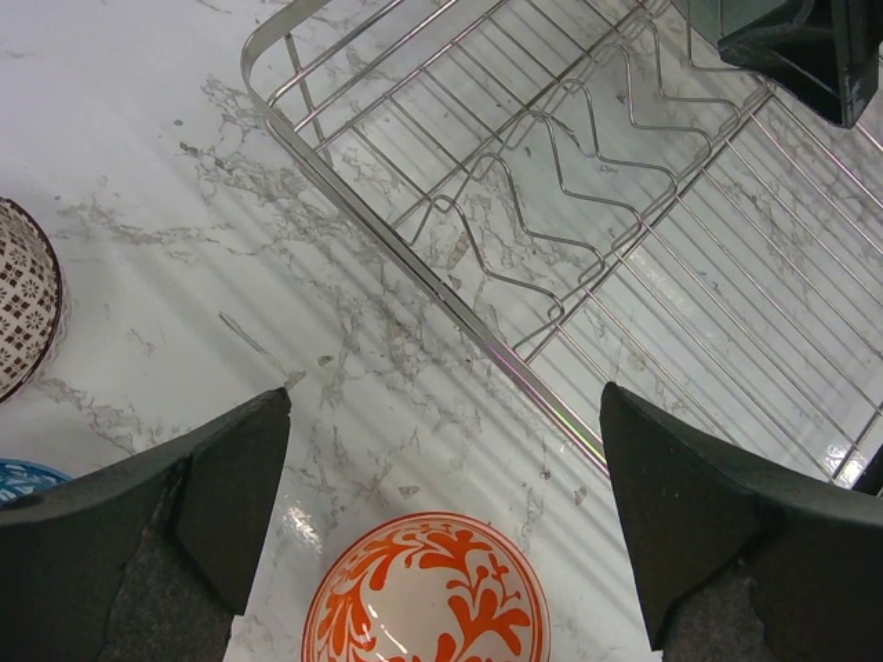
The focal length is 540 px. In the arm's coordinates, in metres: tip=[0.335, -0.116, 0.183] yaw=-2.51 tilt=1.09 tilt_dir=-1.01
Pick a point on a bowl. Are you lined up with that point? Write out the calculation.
Bowl: at (431, 586)
Going straight down, the gripper lands at: (410, 423)
Gap right in the image ≈ 0.011 m
Gap up in the image ≈ -0.088 m
Image right, in the arm's axes = (cos(yaw), sin(yaw)) = (cos(-2.51), sin(-2.51)) = (-0.807, -0.590)
Image up, in the arm's axes = (-sin(yaw), cos(yaw)) = (0.590, -0.807)
Move = gap right * image right + gap up * image up = 0.011 * (-0.807, -0.590) + (-0.088) * (0.590, -0.807) = (-0.061, 0.065) m
Target = tip + move = (0.335, -0.116) + (-0.061, 0.065) = (0.274, -0.051) m
Length of the move = sqrt((-0.061)^2 + 0.065^2) = 0.089 m
Lined up (within 0.02 m)? 0.089 >= 0.02, so no
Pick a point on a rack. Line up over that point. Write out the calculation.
Rack: at (609, 200)
Going straight down, the gripper lands at: (410, 423)
Gap right in the image ≈ 0.132 m
Gap up in the image ≈ 0.148 m
Image right, in the arm's axes = (cos(yaw), sin(yaw)) = (cos(-2.51), sin(-2.51)) = (-0.807, -0.590)
Image up, in the arm's axes = (-sin(yaw), cos(yaw)) = (0.590, -0.807)
Move = gap right * image right + gap up * image up = 0.132 * (-0.807, -0.590) + 0.148 * (0.590, -0.807) = (-0.019, -0.197) m
Target = tip + move = (0.335, -0.116) + (-0.019, -0.197) = (0.316, -0.313) m
Length of the move = sqrt((-0.019)^2 + (-0.197)^2) = 0.198 m
Already lined up (within 0.02 m)? 0.198 >= 0.02, so no
